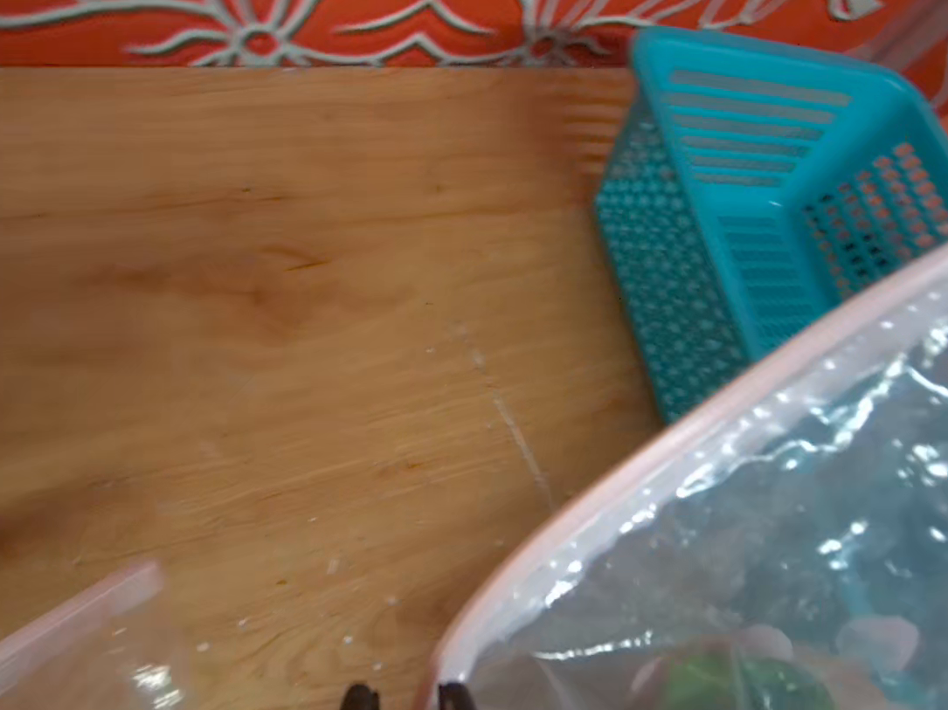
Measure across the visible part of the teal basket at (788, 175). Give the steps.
Real span ≈ 23.9 cm
Edge pixels: (610, 256), (893, 73)
Span in pixels = sqrt((893 - 610)^2 + (256 - 73)^2) = 337 px
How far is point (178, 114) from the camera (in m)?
0.344
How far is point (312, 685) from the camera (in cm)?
26.1
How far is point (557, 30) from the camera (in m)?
0.462
